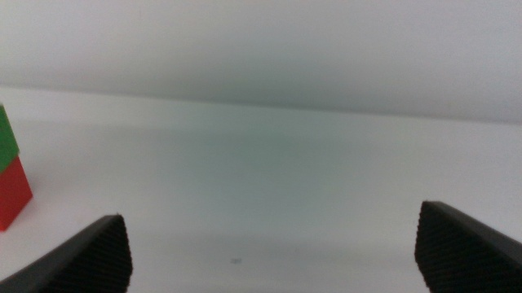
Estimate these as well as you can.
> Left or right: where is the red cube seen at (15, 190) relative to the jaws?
To reach the red cube seen at (15, 190), the hand has to go left.
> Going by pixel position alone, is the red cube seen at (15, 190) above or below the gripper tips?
In the image, the red cube seen at (15, 190) is above the gripper tips.
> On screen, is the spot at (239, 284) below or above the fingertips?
The spot at (239, 284) appears below the fingertips in the image.
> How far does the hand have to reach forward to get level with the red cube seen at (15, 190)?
Along where the gripper points, the separation between its tips and the red cube seen at (15, 190) is 212 mm.
